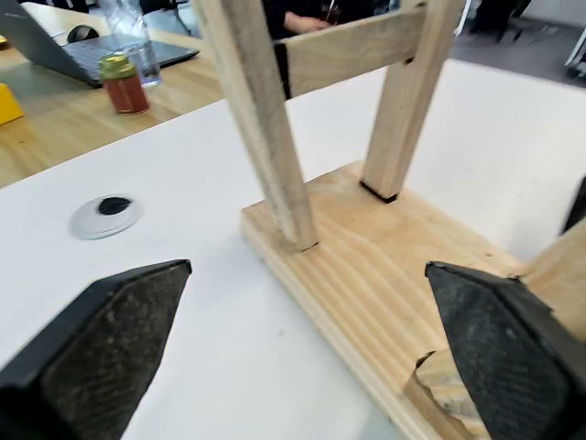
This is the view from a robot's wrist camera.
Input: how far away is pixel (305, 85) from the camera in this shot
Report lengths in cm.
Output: roughly 14.1 cm
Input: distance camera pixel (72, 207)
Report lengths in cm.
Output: roughly 26.7 cm
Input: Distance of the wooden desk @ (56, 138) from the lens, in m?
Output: roughly 0.371 m
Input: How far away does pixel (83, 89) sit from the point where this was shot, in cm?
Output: roughly 48.3 cm
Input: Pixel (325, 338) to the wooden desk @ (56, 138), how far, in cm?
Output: roughly 44.2 cm
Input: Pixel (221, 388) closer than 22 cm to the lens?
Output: yes
